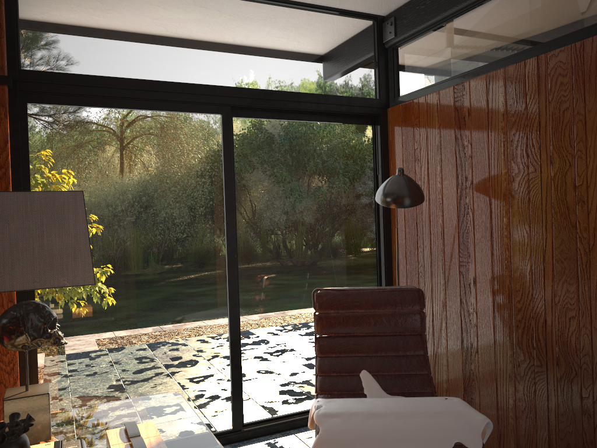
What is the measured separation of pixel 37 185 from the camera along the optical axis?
2.53 metres

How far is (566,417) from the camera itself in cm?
229

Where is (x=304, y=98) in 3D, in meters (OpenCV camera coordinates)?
(0.04, -0.77, 3.15)

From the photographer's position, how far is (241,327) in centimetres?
303

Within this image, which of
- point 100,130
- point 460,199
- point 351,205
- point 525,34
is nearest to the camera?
point 525,34

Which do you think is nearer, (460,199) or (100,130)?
(100,130)

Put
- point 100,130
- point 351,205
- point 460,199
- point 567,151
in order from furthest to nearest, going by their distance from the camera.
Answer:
1. point 351,205
2. point 460,199
3. point 100,130
4. point 567,151

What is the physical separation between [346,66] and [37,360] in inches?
95.5

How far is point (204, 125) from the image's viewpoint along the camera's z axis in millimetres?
2897

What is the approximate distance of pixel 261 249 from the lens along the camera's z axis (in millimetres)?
3088

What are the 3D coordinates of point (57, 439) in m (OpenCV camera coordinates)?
(-0.71, 0.64, 1.53)

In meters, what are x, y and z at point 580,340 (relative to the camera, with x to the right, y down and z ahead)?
(1.21, 0.50, 2.23)

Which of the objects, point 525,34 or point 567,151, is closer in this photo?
point 567,151

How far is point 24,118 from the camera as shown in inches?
98.6

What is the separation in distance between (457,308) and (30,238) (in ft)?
7.30

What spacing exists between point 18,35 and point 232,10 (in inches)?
44.3

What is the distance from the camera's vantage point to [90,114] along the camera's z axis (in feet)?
8.65

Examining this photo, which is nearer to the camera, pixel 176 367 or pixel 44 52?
pixel 44 52

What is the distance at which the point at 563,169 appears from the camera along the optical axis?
2266mm

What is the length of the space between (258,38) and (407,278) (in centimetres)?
173

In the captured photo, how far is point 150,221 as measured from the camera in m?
2.76

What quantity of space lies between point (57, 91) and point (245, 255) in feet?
4.30

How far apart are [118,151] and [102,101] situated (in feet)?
0.86
